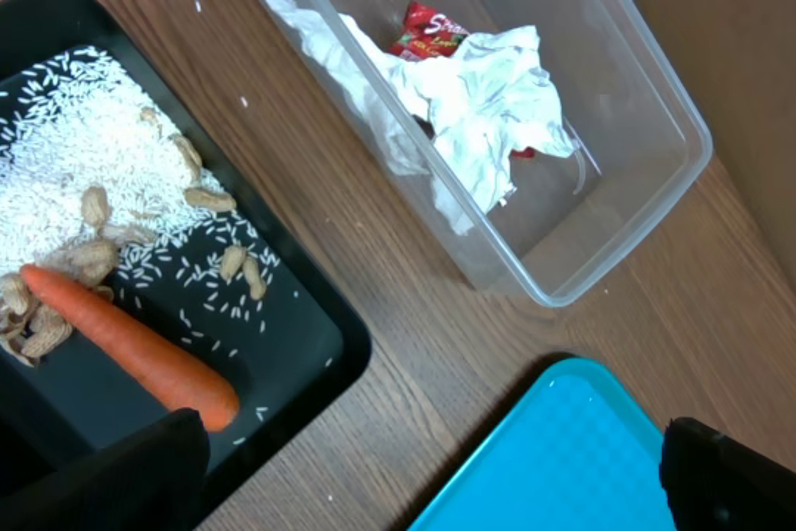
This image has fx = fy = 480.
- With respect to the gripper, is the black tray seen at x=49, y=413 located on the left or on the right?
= left
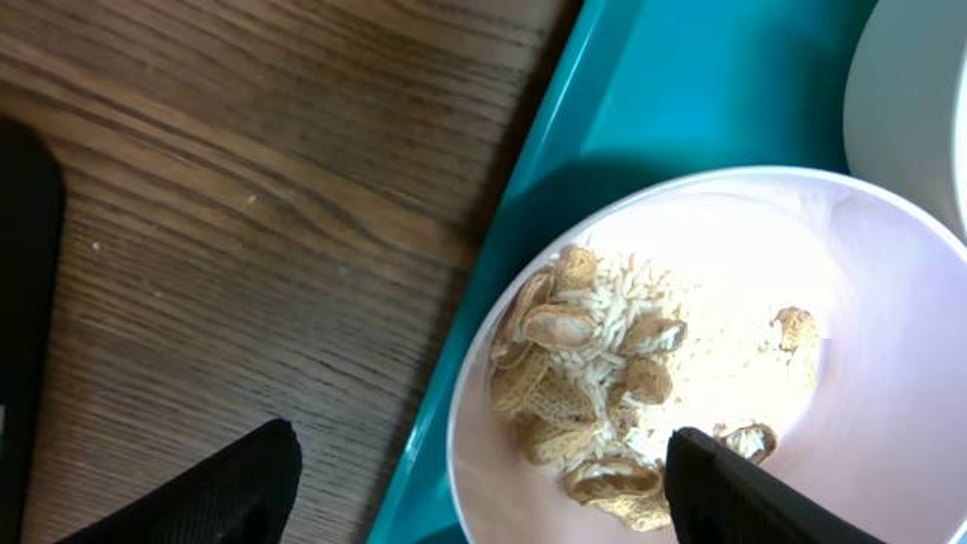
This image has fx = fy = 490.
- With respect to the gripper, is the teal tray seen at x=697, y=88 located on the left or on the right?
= right
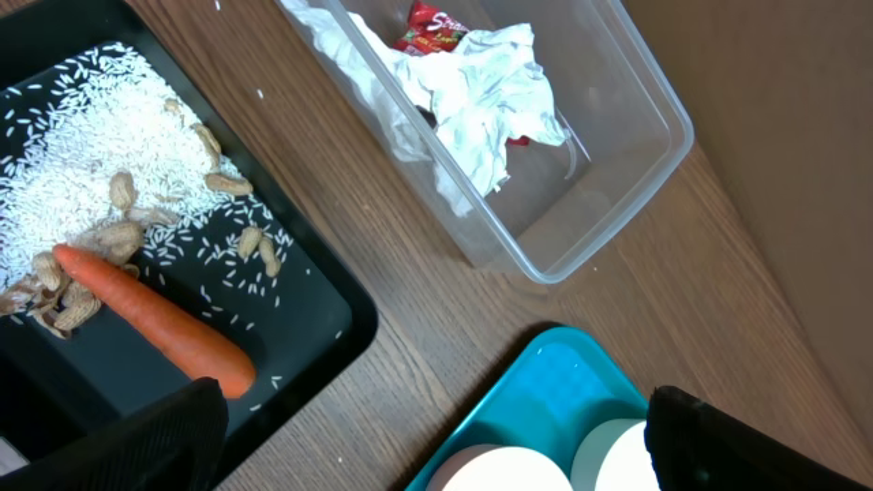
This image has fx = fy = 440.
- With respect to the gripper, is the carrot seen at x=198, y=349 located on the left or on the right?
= left
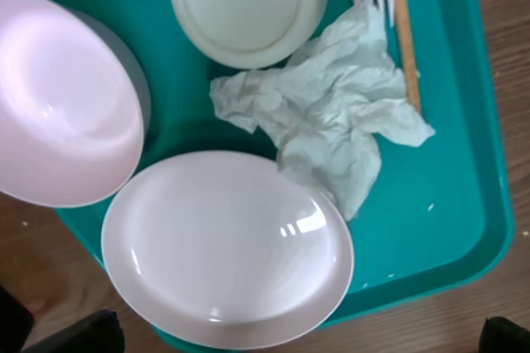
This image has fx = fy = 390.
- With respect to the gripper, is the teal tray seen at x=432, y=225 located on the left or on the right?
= right
